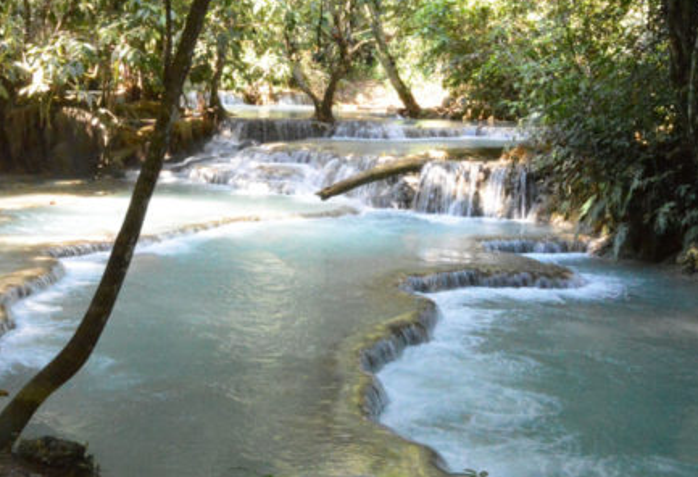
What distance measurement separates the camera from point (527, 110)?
13.9m

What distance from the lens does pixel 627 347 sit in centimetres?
819

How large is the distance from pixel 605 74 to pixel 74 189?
10.3 meters

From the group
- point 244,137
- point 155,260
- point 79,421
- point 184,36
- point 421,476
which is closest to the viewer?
point 184,36

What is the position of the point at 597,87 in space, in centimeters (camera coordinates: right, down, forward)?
(345, -208, 1174)

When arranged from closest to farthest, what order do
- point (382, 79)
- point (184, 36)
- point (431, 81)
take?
1. point (184, 36)
2. point (431, 81)
3. point (382, 79)

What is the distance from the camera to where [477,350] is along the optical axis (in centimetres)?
790

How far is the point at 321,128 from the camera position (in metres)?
22.1

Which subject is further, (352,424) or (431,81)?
(431,81)

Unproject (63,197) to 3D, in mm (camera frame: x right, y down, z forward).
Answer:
(-5291, -753, 15341)

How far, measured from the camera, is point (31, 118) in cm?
1798

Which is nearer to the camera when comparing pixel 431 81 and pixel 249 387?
pixel 249 387

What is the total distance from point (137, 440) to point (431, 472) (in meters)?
1.96

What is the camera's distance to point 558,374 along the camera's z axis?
737 centimetres

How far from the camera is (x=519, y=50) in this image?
13.6 metres

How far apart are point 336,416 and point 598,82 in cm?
787

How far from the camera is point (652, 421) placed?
6485mm

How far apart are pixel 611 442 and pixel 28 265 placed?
252 inches

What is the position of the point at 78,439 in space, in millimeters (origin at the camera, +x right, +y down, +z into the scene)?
(-1778, 1318, 5350)

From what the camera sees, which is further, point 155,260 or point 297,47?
point 297,47

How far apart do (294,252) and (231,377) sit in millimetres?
4901

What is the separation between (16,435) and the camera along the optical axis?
11.7 ft

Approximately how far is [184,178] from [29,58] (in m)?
5.15
